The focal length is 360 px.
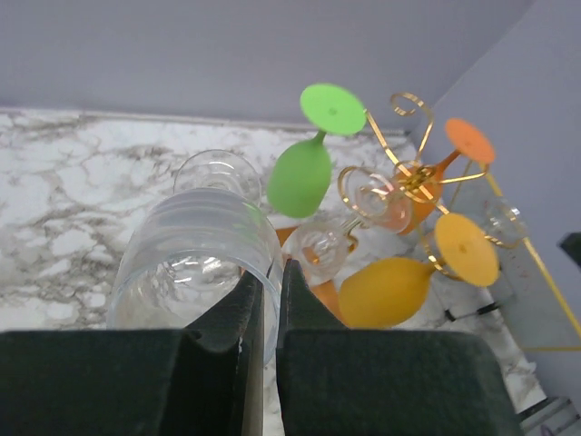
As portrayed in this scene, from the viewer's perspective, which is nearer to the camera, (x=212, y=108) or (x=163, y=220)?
(x=163, y=220)

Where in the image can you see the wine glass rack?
[404, 177]

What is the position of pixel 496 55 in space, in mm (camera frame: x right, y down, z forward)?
(473, -389, 821)

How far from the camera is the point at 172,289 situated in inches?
6.02

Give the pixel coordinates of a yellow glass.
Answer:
(386, 291)

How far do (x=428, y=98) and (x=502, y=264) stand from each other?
1.610ft

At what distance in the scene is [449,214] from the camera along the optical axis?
34.6 centimetres

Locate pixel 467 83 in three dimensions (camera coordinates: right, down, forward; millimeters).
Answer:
(440, -351, 889)

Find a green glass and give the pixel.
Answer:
(300, 177)

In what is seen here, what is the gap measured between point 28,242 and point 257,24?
0.493 m

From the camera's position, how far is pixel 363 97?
85.9 cm

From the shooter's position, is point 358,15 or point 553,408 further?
point 553,408

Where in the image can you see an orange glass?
(469,141)

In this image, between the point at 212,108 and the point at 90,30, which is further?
the point at 212,108

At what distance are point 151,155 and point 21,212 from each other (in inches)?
8.78

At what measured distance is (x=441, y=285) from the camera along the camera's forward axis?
0.784 meters

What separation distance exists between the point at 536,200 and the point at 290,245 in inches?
25.75

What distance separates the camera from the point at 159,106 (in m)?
0.697

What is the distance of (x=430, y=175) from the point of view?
0.388 meters

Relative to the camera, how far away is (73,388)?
1.21 inches

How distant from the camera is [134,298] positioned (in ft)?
0.448
